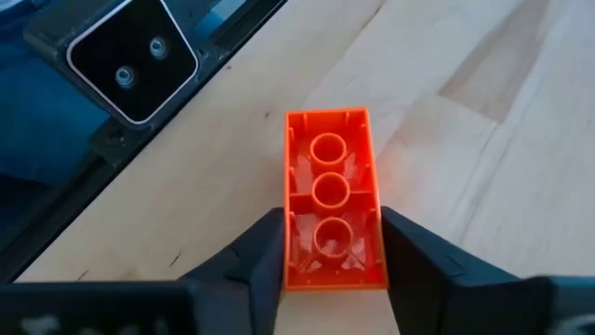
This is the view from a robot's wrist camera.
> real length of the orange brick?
6.2 cm.
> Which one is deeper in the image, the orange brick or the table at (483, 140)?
The table.
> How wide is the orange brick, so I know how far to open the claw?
3.1 cm.
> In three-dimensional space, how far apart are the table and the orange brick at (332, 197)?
7.5 cm.
